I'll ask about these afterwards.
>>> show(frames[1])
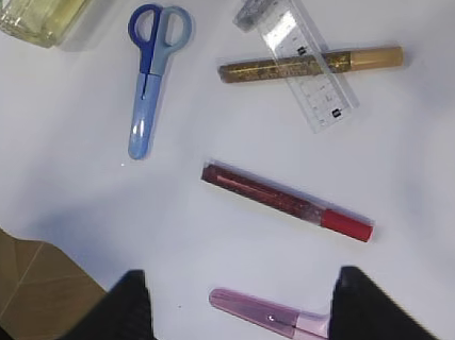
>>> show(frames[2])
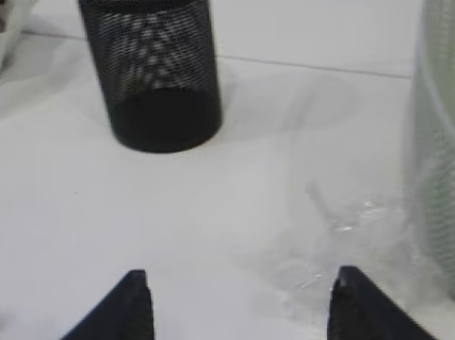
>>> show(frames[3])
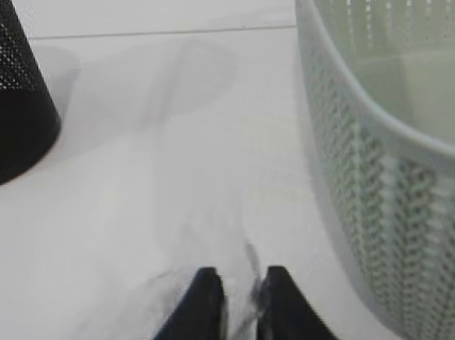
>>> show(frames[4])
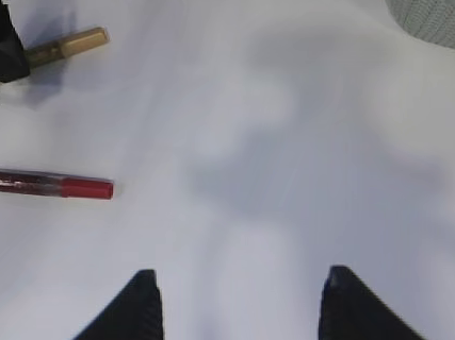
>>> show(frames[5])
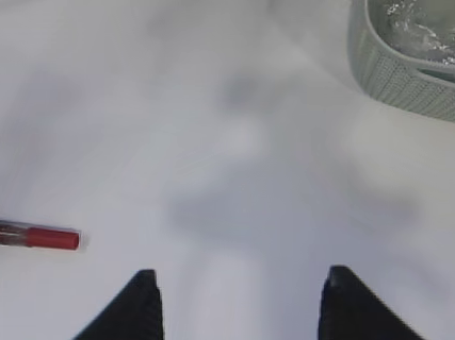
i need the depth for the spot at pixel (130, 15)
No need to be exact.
419 millimetres.

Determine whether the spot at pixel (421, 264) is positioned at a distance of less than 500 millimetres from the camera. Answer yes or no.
Yes.

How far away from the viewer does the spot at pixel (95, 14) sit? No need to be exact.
420 millimetres.

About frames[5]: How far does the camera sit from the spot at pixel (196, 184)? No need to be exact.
377 millimetres.

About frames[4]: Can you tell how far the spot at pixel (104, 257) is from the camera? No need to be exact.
359 millimetres.

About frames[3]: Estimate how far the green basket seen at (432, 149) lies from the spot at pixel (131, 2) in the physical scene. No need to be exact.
336 millimetres.

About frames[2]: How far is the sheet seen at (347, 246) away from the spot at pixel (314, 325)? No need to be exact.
52 millimetres.

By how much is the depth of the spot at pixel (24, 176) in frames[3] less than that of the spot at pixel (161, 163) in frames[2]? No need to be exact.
88 millimetres.

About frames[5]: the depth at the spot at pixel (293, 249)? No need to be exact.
362 millimetres.

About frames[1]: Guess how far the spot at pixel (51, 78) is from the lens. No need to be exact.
471 millimetres.

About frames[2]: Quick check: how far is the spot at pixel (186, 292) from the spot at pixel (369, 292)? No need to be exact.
159 millimetres.

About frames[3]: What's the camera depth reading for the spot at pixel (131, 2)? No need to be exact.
388 millimetres.

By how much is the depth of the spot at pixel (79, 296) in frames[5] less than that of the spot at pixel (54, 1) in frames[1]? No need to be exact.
74 millimetres.

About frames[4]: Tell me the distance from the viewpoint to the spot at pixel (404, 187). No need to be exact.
350 millimetres.

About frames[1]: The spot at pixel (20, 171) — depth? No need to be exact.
483 millimetres.

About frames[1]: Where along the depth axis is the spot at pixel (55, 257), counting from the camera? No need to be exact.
1426 millimetres.

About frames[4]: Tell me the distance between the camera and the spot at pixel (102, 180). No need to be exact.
371 millimetres.

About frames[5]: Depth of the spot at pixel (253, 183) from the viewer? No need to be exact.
376 millimetres.

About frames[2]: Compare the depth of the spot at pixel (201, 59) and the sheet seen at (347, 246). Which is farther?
The spot at pixel (201, 59).

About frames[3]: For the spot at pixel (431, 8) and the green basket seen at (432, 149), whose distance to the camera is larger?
The spot at pixel (431, 8).

